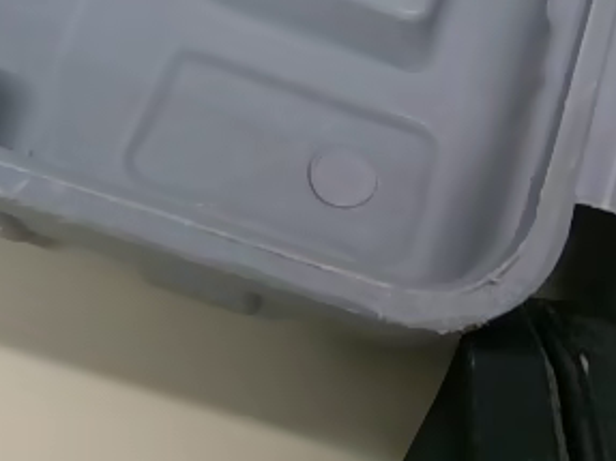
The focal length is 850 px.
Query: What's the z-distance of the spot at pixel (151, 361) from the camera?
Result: 9.3 cm
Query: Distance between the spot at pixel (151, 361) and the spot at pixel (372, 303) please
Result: 2.8 cm
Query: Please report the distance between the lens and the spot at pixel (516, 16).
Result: 10.3 cm
